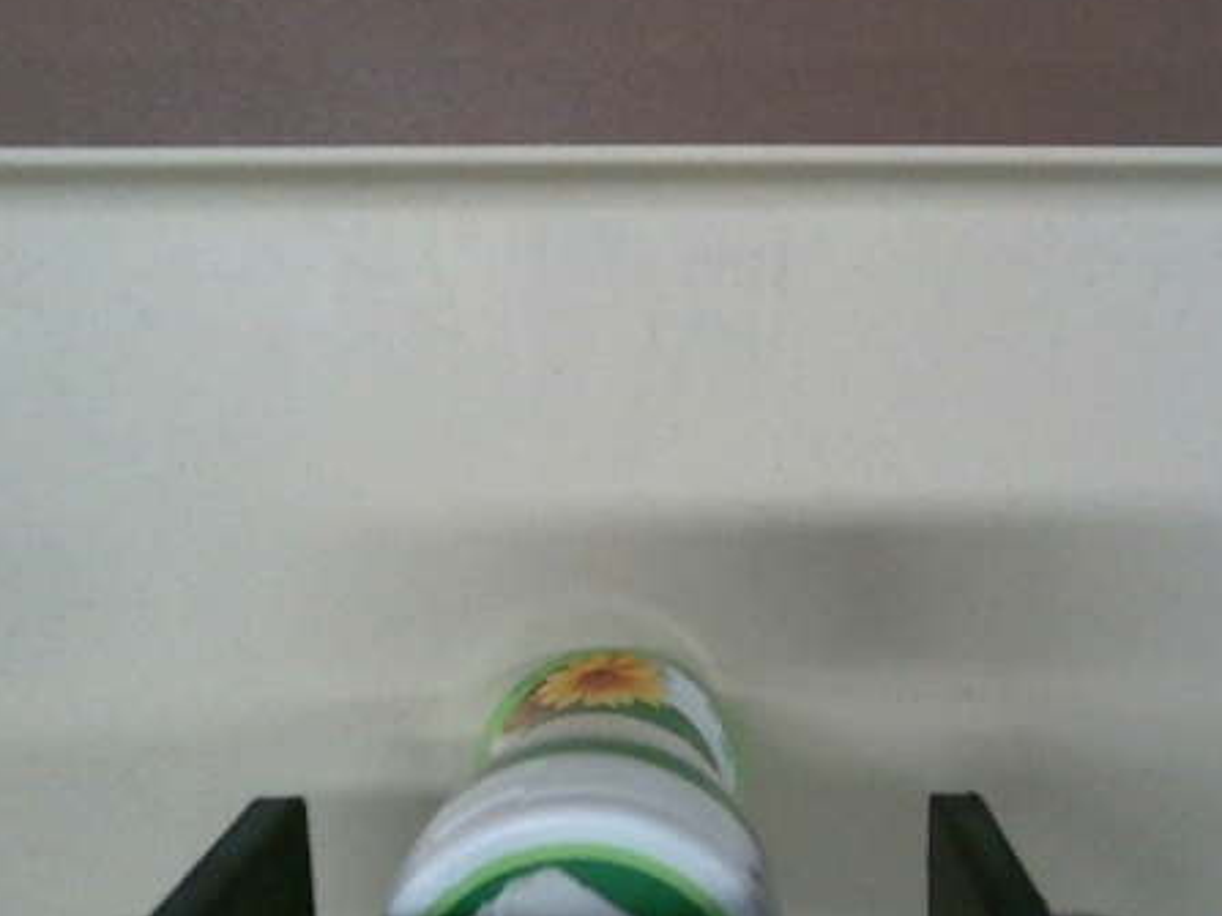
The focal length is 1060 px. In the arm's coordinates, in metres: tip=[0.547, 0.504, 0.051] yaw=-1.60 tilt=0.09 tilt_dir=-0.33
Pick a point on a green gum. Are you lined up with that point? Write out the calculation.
Green gum: pixel (583, 906)
Where the gripper would land: (624, 803)
Offset right in the image ≈ -0.004 m
Offset up in the image ≈ -0.002 m
Image right, in the arm's axes = (cos(yaw), sin(yaw)) = (cos(-1.60), sin(-1.60)) = (-0.029, -1.000)
Image up, in the arm's axes = (-sin(yaw), cos(yaw)) = (1.000, -0.029)
Move = offset right * image right + offset up * image up = -0.004 * (-0.029, -1.000) + (-0.002) * (1.000, -0.029) = (-0.002, 0.004) m
New position = tip + move = (0.547, 0.504) + (-0.002, 0.004) = (0.545, 0.508) m
Distance to move = sqrt((-0.002)^2 + 0.004^2) = 0.004 m
Lined up (within 0.02 m)? 0.004 < 0.02, so yes
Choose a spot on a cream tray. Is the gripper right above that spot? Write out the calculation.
Cream tray: pixel (898, 414)
Where the gripper would land: (624, 803)
Offset right in the image ≈ 0.053 m
Offset up in the image ≈ 0.055 m
Image right, in the arm's axes = (cos(yaw), sin(yaw)) = (cos(-1.60), sin(-1.60)) = (-0.029, -1.000)
Image up, in the arm's axes = (-sin(yaw), cos(yaw)) = (1.000, -0.029)
Move = offset right * image right + offset up * image up = 0.053 * (-0.029, -1.000) + 0.055 * (1.000, -0.029) = (0.053, -0.055) m
New position = tip + move = (0.547, 0.504) + (0.053, -0.055) = (0.600, 0.449) m
Distance to move = sqrt(0.053^2 + (-0.055)^2) = 0.076 m
Lined up (within 0.02 m)? 0.076 >= 0.02, so no
